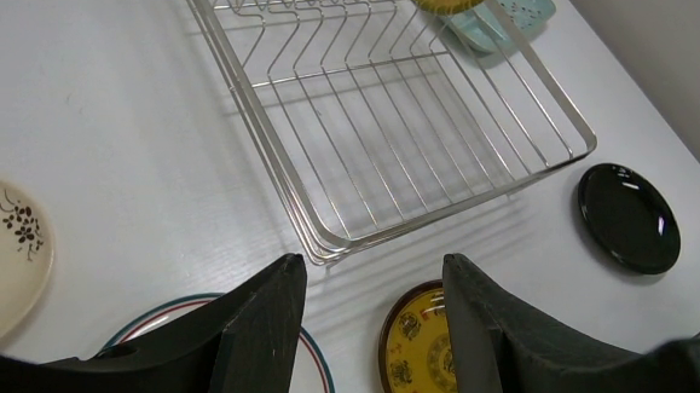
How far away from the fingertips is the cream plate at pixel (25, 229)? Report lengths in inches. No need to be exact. Roughly 13 inches.
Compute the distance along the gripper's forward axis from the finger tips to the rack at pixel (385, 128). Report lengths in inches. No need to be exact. Roughly 13 inches.
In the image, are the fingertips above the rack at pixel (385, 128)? No.
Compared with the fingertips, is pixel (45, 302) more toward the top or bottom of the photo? Bottom.
